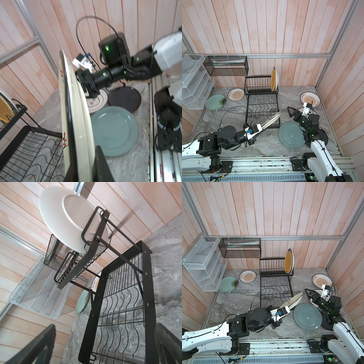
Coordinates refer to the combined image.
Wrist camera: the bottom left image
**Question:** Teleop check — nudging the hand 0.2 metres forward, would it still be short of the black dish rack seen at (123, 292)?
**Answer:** yes

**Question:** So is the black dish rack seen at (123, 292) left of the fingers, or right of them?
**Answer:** right

